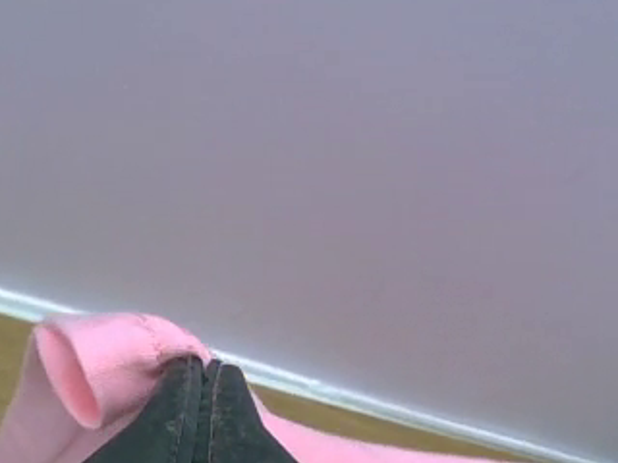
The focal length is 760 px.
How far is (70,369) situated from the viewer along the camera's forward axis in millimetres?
139

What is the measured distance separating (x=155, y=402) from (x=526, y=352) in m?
0.610

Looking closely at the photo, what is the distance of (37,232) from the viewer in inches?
22.67

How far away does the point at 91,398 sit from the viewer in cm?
13.8

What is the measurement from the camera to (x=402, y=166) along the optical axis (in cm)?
51.3

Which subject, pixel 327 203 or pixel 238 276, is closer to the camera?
pixel 327 203

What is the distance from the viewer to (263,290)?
24.47 inches

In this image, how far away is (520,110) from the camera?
0.473 meters

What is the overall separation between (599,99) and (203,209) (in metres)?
0.267

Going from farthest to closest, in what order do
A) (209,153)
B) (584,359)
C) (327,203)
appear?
(584,359)
(327,203)
(209,153)

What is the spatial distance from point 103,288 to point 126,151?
16.9 cm

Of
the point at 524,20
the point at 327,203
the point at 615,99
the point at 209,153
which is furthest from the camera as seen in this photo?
the point at 327,203

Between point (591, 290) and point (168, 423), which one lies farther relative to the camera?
point (591, 290)

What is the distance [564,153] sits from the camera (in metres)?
0.499

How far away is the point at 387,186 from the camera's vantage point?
1.725 ft

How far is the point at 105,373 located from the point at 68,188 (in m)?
0.426

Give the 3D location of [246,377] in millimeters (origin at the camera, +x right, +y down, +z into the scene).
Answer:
(-60, 137, 701)

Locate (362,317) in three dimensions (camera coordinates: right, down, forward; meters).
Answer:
(0.044, 0.074, 0.646)

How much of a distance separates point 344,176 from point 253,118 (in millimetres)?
78

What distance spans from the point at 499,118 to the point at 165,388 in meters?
0.395

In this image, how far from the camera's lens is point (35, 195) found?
1.778ft

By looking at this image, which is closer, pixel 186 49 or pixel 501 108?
pixel 186 49

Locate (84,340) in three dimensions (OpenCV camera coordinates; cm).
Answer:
(-4.2, 2.0, 13.7)
